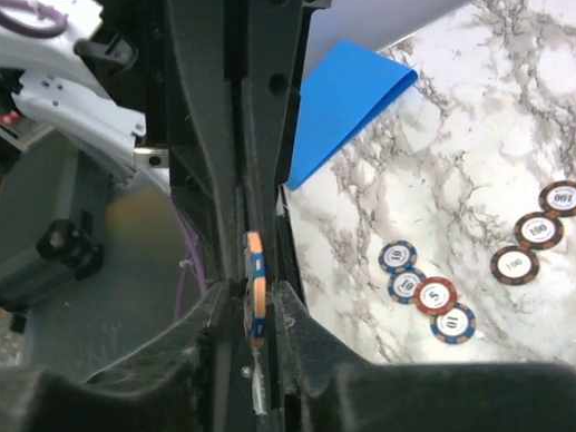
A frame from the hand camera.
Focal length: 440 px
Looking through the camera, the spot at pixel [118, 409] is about 0.04 m away.
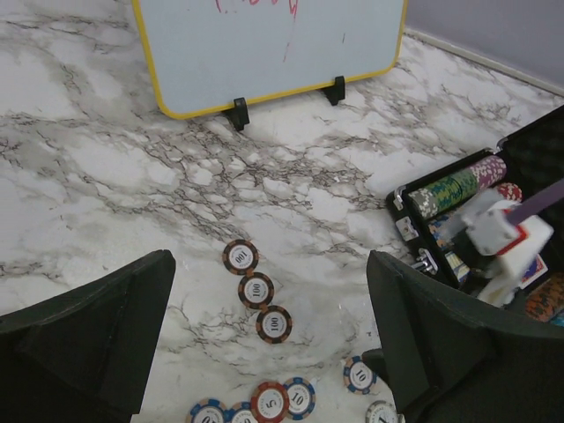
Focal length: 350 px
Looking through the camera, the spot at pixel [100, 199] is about 0.36 m away.
